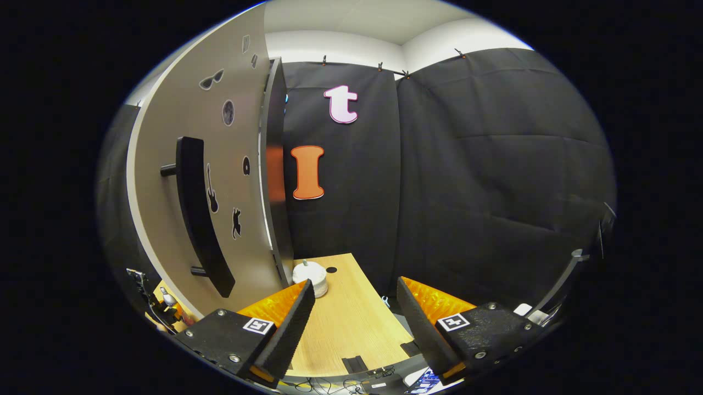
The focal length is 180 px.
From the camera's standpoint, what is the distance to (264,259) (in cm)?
38.9

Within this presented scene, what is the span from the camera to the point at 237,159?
262mm

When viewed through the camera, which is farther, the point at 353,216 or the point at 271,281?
the point at 353,216

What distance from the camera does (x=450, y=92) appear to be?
26.72 inches

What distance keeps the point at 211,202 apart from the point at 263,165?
26.5 centimetres

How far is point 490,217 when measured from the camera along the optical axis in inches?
24.15

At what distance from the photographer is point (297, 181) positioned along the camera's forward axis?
0.946 m

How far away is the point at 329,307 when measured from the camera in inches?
23.27

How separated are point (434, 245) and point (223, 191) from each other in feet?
3.360

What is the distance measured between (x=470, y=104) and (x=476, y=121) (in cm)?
11.6

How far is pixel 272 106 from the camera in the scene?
0.411 metres

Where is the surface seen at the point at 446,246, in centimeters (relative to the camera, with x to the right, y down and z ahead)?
(51.3, 28.1, 84.1)

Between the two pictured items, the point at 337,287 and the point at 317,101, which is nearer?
the point at 337,287

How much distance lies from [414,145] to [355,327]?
3.630ft

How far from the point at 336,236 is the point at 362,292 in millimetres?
481

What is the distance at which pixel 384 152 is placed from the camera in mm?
1052

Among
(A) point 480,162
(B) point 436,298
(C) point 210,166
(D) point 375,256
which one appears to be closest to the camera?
(B) point 436,298

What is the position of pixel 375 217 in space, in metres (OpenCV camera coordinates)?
(0.146, 0.118, 1.131)

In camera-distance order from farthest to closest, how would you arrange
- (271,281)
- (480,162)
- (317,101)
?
1. (317,101)
2. (480,162)
3. (271,281)

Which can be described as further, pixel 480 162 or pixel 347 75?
pixel 347 75

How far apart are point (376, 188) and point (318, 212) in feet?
1.297

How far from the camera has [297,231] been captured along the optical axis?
1.011 meters

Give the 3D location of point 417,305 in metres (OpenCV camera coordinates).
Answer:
(0.043, 0.078, 0.091)
